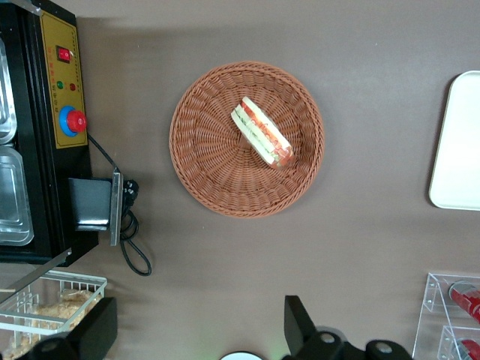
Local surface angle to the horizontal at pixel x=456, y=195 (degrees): 1
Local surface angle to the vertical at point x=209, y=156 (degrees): 89
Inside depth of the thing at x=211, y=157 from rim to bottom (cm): 4.4
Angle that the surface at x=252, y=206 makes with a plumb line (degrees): 36
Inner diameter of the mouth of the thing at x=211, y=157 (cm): 27.3
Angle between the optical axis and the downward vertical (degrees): 13
